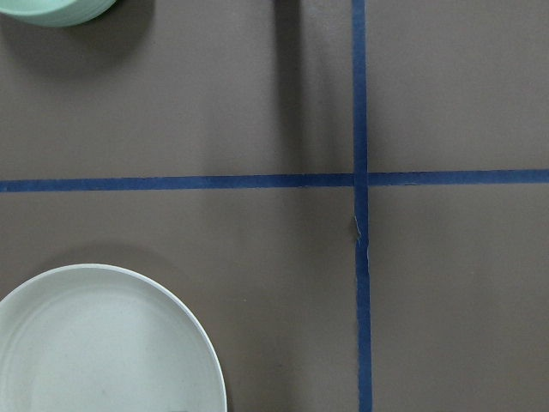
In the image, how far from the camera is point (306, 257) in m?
0.303

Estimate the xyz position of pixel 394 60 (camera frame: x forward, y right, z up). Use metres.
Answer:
(0.305, 0.091, 0.111)

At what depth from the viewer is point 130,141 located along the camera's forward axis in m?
0.319

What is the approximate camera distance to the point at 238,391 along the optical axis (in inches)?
11.92

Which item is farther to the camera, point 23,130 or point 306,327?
point 23,130

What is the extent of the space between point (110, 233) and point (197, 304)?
0.297 feet

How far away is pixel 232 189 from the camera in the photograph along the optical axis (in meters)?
0.310

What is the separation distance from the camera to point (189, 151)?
0.315 m

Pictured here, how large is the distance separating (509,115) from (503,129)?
0.037 ft

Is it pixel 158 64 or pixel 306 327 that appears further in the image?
pixel 158 64

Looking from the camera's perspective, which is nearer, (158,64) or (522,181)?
(522,181)

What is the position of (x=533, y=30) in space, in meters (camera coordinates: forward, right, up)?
(0.297, 0.194, 0.131)

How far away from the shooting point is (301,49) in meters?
0.311

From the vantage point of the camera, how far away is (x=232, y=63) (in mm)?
316

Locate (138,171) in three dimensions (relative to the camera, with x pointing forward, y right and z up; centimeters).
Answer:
(31.8, -11.0, 2.7)

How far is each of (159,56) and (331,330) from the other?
25.5cm

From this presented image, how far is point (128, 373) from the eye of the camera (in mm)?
309

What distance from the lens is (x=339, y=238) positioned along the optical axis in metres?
0.301

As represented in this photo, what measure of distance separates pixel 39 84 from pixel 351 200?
0.894 ft

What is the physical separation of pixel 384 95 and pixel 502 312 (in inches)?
7.15

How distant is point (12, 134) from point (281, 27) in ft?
0.782
